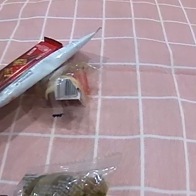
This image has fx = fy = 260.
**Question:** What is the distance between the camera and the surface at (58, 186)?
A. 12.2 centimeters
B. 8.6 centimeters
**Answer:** A.

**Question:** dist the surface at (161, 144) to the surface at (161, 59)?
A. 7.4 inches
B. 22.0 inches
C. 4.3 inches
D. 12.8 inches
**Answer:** C.

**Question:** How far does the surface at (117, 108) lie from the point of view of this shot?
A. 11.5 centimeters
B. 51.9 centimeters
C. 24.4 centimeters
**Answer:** C.

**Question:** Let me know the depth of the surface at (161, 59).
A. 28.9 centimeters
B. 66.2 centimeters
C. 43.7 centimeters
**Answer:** A.

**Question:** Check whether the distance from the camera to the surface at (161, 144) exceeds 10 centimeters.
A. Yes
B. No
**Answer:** A.

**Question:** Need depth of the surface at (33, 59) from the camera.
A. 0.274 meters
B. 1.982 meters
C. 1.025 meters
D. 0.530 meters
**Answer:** A.

